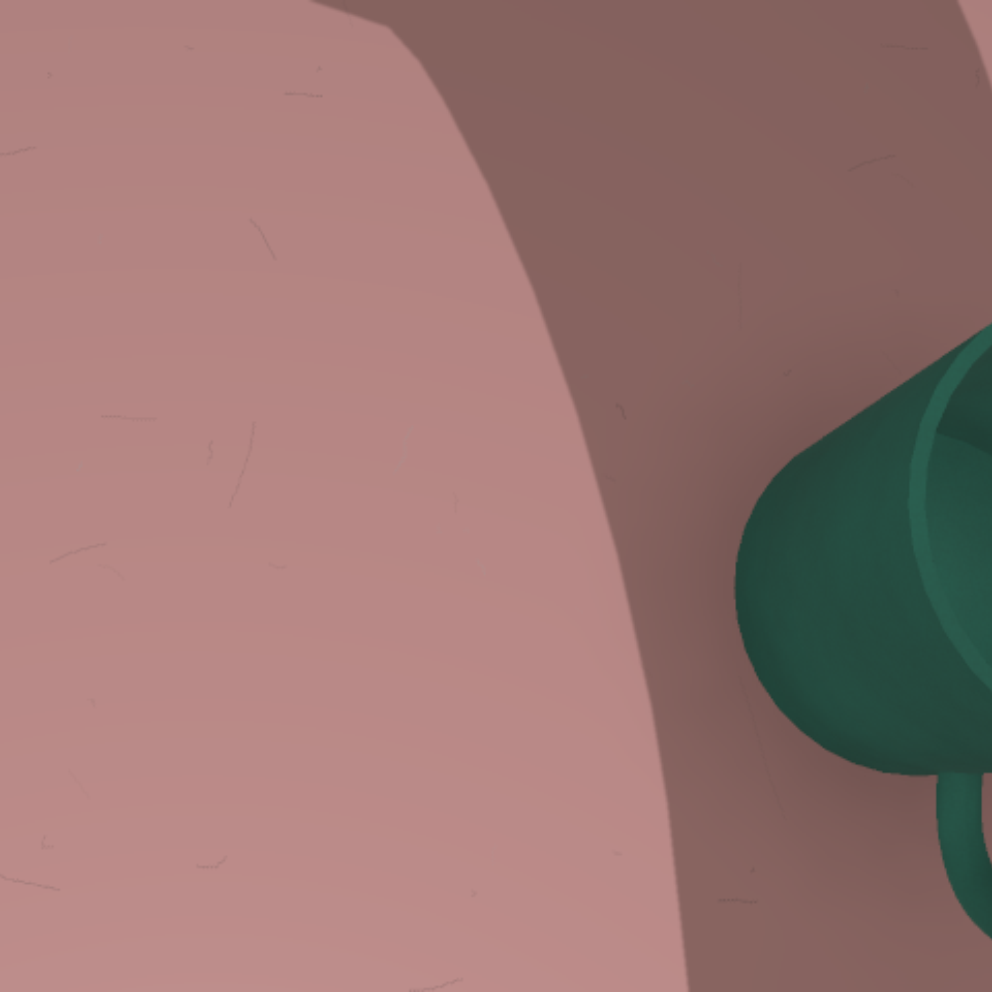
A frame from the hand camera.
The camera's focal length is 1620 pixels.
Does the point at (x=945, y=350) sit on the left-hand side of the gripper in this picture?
No.

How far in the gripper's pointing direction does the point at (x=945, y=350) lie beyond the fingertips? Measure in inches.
~12.3 inches.

